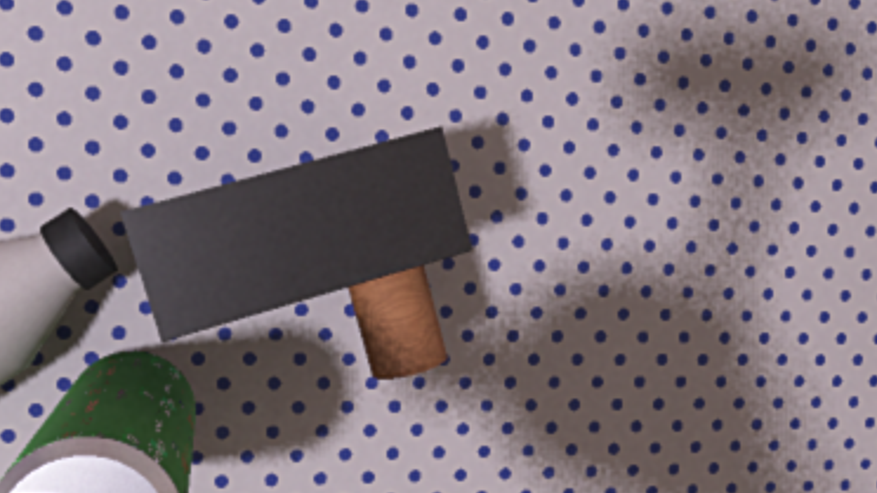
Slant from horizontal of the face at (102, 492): 0°
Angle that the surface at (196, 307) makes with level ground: 0°
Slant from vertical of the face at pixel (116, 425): 0°
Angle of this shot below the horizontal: 74°
